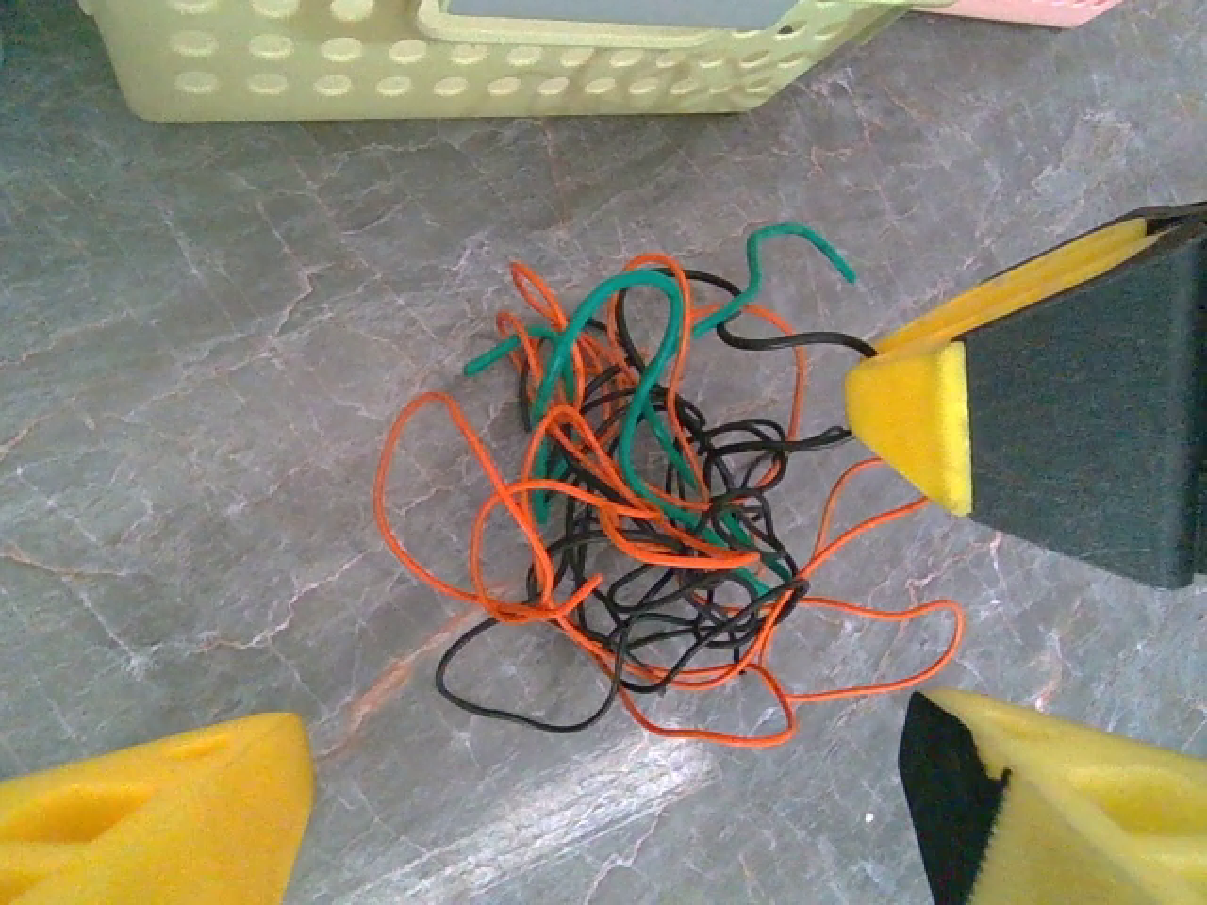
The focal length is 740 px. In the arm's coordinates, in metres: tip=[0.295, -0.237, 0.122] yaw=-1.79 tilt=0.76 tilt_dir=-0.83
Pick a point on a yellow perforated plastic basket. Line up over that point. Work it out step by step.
Yellow perforated plastic basket: at (195, 61)
Spot straight below the gripper: (406, 647)
Error right in the picture: about -0.055 m
Error up in the picture: about 0.125 m
Picture right, in the arm's axes = (cos(yaw), sin(yaw)) = (cos(-1.79), sin(-1.79)) = (-0.217, -0.976)
Picture up, in the arm's axes = (-sin(yaw), cos(yaw)) = (0.976, -0.217)
Move = error right * picture right + error up * picture up = -0.055 * (-0.217, -0.976) + 0.125 * (0.976, -0.217) = (0.134, 0.027) m
New position = tip + move = (0.295, -0.237) + (0.134, 0.027) = (0.429, -0.210) m
Length of the move = sqrt(0.134^2 + 0.027^2) = 0.137 m
Lined up before moving (within 0.02 m)? 0.137 >= 0.02, so no
